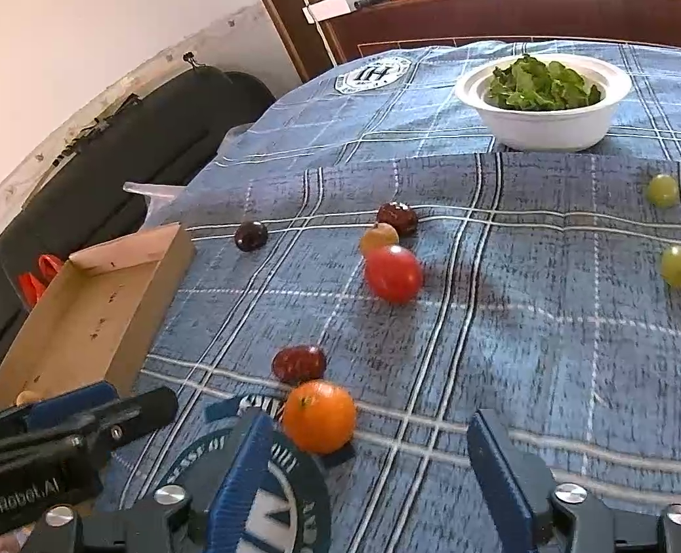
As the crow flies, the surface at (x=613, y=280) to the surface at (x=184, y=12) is 65 inches.
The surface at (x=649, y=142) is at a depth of 10 inches.
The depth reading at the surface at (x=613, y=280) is 7 inches.
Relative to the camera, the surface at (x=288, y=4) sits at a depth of 48 inches.
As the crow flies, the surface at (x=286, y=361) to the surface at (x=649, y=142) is 13 inches.
